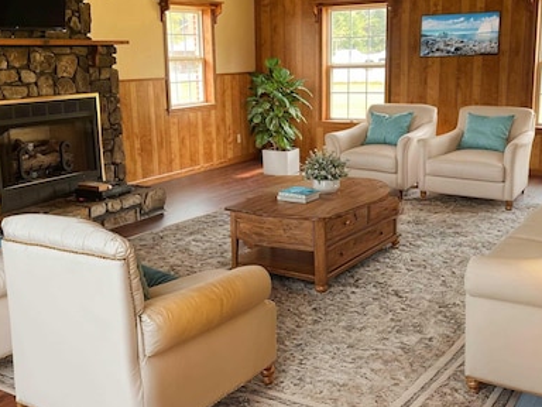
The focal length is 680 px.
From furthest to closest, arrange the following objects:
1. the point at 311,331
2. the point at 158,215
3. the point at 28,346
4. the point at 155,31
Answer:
the point at 155,31
the point at 158,215
the point at 311,331
the point at 28,346

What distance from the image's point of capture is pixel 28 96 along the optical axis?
19.5 ft

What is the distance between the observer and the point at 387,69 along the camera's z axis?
8.74m

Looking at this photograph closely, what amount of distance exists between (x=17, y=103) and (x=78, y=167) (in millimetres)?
1028

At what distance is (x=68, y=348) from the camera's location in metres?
2.42

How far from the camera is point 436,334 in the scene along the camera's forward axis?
3607 mm

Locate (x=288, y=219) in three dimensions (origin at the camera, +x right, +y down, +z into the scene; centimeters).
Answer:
(11, 10, 423)

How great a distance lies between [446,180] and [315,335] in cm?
338

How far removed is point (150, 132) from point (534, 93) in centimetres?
447

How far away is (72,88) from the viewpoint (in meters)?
6.39

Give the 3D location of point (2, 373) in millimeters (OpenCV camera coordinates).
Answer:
(-1303, 824, 3256)

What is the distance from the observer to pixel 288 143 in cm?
884

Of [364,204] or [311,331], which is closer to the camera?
[311,331]

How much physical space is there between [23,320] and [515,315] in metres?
1.94

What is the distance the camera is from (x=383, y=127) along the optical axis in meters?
7.22

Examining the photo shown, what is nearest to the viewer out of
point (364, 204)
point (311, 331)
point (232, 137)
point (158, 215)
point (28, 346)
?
point (28, 346)

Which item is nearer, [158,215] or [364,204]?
[364,204]

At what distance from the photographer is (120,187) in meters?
6.24

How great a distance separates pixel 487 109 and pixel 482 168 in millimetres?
912

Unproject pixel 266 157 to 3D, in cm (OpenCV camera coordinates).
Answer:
(-7, -58, 863)

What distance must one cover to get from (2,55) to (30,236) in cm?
381

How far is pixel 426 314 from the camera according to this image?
3.87 meters

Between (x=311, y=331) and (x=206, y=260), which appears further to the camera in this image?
(x=206, y=260)
